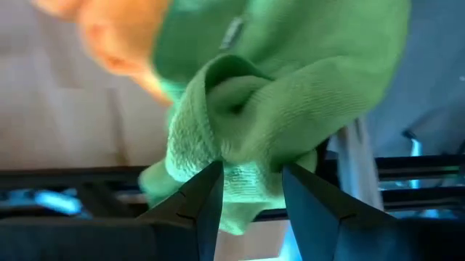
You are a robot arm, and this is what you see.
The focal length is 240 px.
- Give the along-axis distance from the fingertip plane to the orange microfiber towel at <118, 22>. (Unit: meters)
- 0.051 m forward.
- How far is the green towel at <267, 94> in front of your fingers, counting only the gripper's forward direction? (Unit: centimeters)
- 2.7 cm or so.
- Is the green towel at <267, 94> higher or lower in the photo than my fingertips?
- In the photo, the green towel at <267, 94> appears higher than the fingertips.
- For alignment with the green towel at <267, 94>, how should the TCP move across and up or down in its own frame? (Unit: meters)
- To line the gripper up with the green towel at <267, 94> in its own frame, it should move 0.007 m right and 0.032 m up.
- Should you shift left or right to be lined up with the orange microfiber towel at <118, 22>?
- Left!
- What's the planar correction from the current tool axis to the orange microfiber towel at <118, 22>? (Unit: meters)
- Move the gripper 0.077 m left and 0.069 m up.
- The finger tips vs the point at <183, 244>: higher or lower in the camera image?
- In the camera image, the finger tips appear higher than the point at <183, 244>.
